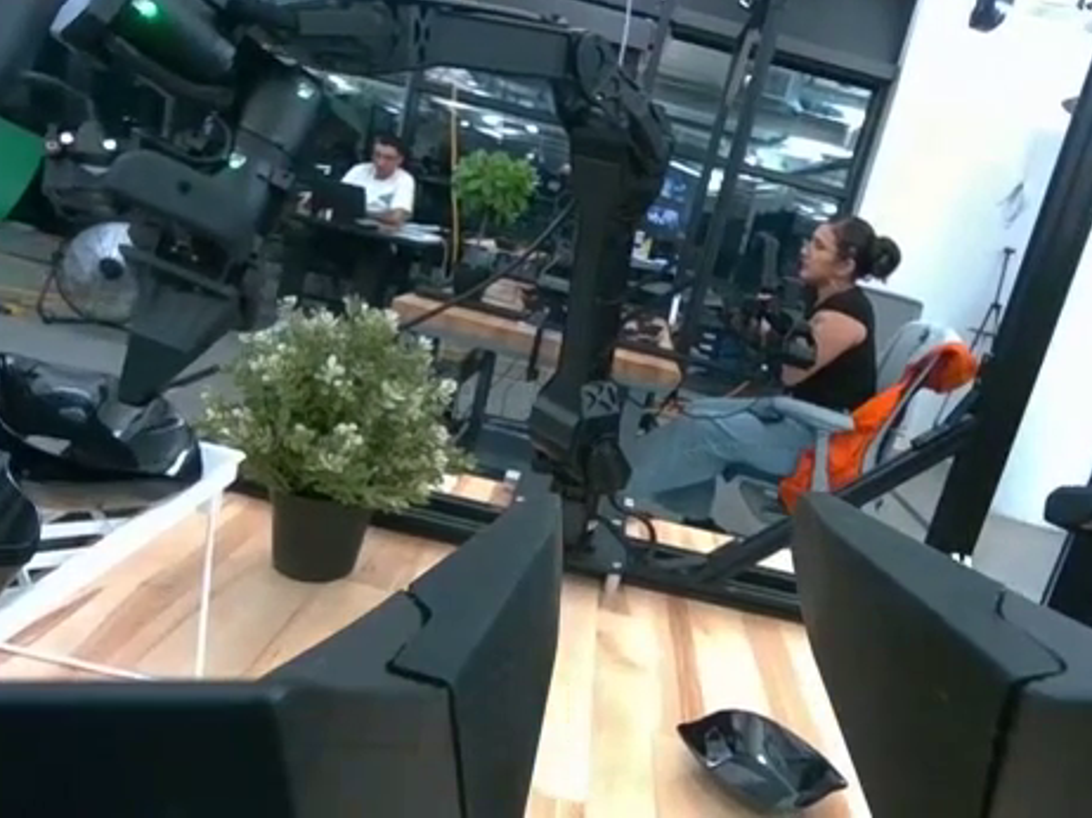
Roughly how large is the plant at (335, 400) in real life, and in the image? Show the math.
True span ≈ 15.1 cm
Edge pixels: (232, 379), (440, 423)
Span in the image = √((440 - 232)² + (423 - 379)²) = 213 px
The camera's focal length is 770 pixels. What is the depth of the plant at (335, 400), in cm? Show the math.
Distance = focal length × true span / span in the image = 770 × 15.1 / 213 = 54.6 cm
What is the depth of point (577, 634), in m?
0.633
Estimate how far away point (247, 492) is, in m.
0.738
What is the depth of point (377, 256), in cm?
372.9
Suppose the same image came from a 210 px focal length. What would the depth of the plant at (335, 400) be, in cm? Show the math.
Distance = focal length × true span / span in the image = 210 × 15.1 / 213 = 14.9 cm
